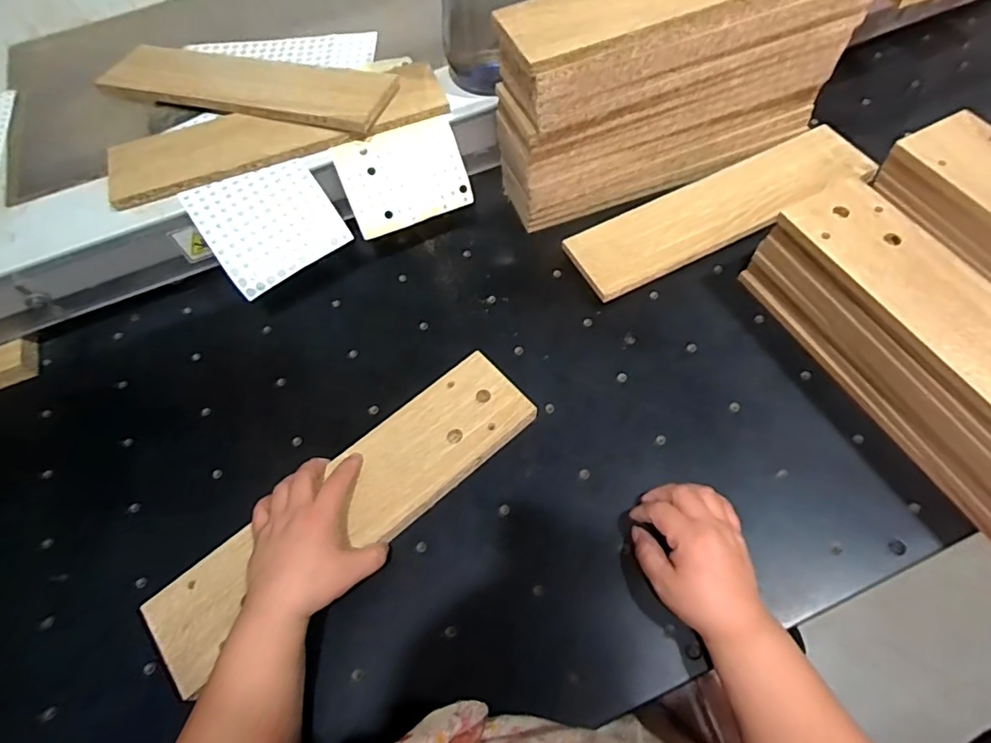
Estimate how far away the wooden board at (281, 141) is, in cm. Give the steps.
Opposite edges: (107, 182), (440, 87)
Real size ≈ 39.2 cm
Apparent size = √((440 − 107)² + (182 − 87)²) = 346 px
Focal length ≈ 550 px
Depth = focal length × real size ÷ apparent size = 550 × 39.2 ÷ 346 = 62.3 cm
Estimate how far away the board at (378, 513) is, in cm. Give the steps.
Opposite edges: (161, 655), (509, 380)
Real size ≈ 40.0 cm
Apparent size = √((509 − 161)² + (655 − 380)²) = 444 px
Depth = focal length × real size ÷ apparent size = 550 × 40.0 ÷ 444 = 49.5 cm
